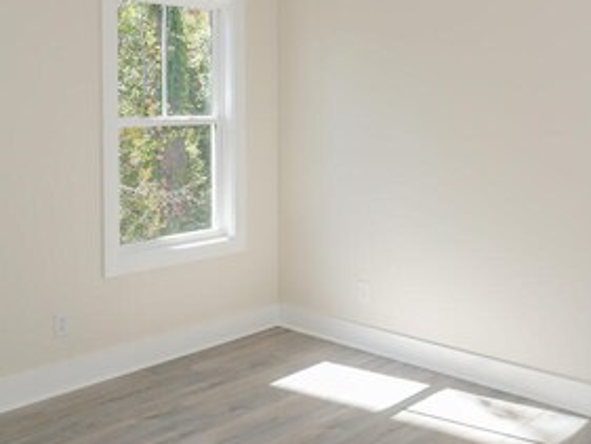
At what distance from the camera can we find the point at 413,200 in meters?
4.09

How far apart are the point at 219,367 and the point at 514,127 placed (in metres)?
2.05

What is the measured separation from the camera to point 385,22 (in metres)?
4.07

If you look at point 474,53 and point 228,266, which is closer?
point 474,53

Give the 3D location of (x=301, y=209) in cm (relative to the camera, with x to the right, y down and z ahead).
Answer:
(6, -9, 476)

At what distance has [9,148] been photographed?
3.69 meters

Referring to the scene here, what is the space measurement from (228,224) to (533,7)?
7.46 feet

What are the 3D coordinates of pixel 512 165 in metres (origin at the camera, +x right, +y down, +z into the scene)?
(1.08, -0.28, 3.59)

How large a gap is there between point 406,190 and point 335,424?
1.31 meters

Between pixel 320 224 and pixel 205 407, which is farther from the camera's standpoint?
pixel 320 224

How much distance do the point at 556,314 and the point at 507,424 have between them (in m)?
0.56

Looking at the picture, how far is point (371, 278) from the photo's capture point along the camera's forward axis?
4387mm

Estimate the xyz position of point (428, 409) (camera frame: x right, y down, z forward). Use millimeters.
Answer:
(640, 881, 3592)

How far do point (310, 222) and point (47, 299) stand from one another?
1.56 metres

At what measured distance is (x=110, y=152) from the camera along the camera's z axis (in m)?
4.03

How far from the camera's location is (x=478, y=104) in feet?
12.1

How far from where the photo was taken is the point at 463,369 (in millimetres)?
3930

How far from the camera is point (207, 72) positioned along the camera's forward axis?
180 inches

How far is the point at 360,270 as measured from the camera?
444 cm

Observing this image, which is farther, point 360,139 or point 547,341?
point 360,139

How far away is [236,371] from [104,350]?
2.26 ft
